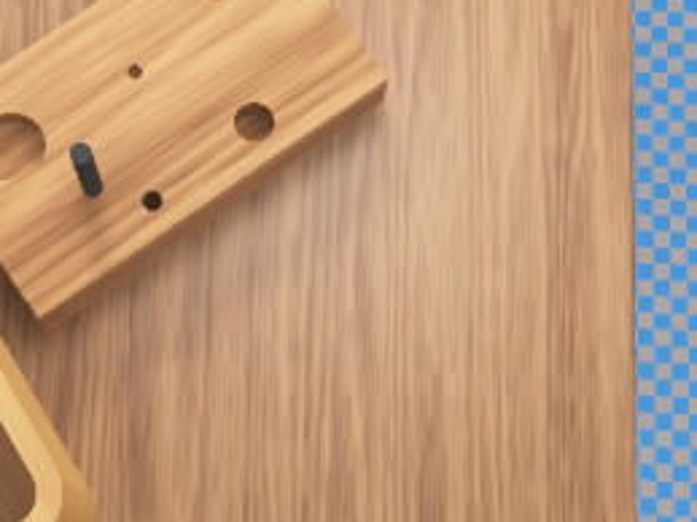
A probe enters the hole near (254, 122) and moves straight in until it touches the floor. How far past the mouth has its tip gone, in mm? 15mm
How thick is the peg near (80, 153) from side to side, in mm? 8mm
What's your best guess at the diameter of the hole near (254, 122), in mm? 15mm
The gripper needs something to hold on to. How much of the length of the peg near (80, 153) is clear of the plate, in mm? 45mm
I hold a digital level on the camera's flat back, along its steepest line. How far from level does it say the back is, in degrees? 13 degrees
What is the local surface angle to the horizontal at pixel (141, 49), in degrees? 0 degrees
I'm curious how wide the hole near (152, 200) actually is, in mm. 8mm
